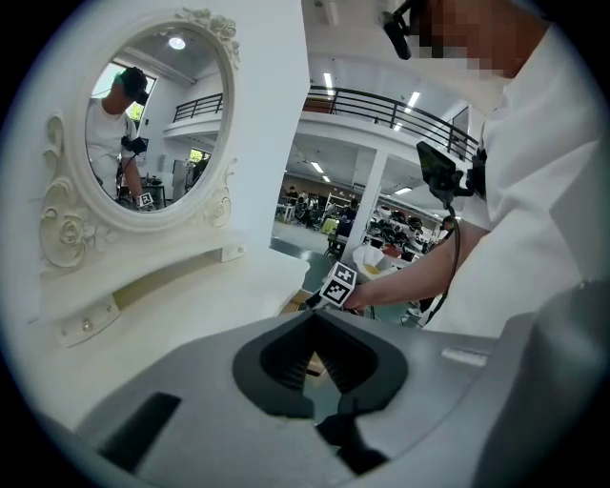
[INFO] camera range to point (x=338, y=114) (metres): 2.597
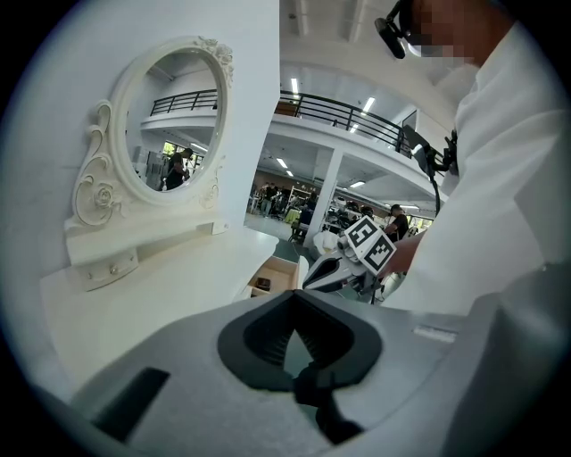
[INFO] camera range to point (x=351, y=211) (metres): 3.141
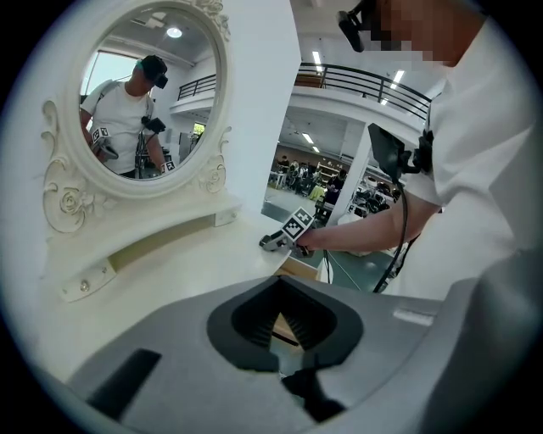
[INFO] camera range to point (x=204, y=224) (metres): 0.517
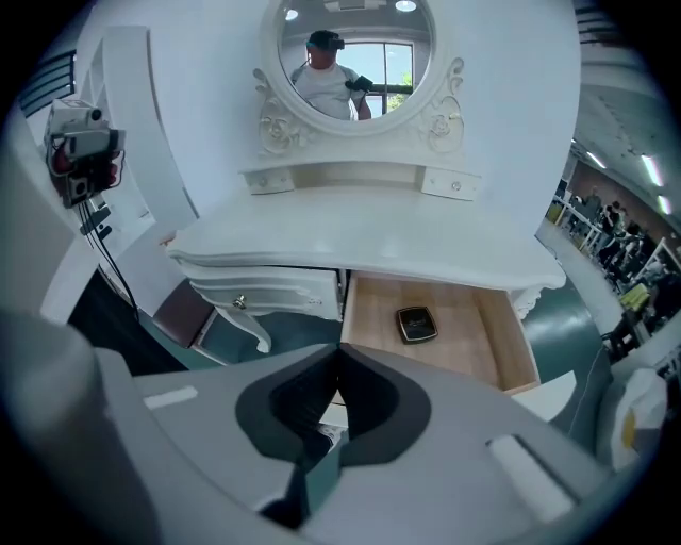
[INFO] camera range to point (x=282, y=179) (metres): 0.444
